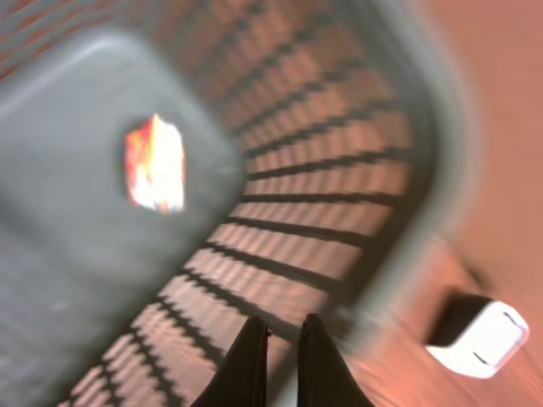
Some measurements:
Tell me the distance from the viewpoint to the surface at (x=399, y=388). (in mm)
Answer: 566 mm.
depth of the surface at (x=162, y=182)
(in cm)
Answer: 38.7 cm.
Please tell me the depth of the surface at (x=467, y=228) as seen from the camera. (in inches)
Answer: 22.7 in.
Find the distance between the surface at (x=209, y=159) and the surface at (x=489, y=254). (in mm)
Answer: 479 mm.
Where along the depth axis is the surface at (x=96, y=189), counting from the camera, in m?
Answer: 0.359 m.
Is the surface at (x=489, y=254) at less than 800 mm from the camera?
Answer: Yep.
